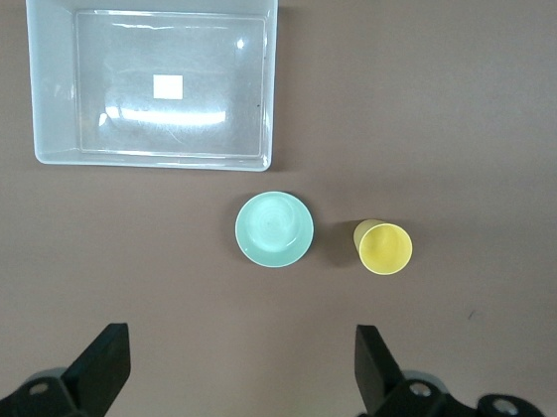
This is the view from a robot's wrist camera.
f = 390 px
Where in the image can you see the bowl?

(273, 229)

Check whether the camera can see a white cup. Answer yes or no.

No.

